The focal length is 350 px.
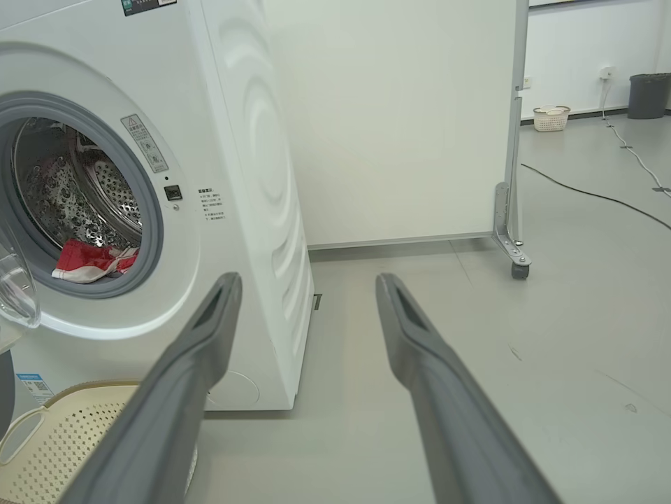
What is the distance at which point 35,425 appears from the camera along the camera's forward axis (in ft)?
1.738

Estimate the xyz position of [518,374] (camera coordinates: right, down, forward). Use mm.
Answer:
(386, 259, 759)

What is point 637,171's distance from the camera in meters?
1.854

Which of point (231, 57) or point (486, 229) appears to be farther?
point (486, 229)

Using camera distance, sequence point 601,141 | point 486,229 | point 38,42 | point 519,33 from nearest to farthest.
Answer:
point 38,42
point 519,33
point 486,229
point 601,141

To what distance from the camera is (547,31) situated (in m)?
2.761

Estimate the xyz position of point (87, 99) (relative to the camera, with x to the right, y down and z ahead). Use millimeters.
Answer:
(-328, -203, 434)

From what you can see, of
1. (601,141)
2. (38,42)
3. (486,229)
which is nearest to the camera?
(38,42)

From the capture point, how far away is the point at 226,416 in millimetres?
707

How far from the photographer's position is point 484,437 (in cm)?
6.7

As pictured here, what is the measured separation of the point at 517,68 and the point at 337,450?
101.8cm

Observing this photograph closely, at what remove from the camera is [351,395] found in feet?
2.414

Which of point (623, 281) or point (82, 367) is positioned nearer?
point (82, 367)

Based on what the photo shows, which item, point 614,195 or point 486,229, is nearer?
point 486,229

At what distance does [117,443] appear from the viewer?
58 millimetres

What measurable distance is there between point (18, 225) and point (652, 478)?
3.698ft

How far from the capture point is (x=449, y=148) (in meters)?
1.080

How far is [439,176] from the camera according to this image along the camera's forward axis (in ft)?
3.689

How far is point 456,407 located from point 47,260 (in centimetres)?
75.4

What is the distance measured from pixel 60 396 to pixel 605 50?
3.763 metres

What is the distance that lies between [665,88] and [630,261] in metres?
2.389

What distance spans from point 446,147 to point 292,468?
3.065 ft

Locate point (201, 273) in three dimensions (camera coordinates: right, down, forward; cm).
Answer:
(-21.2, 3.2, 52.9)
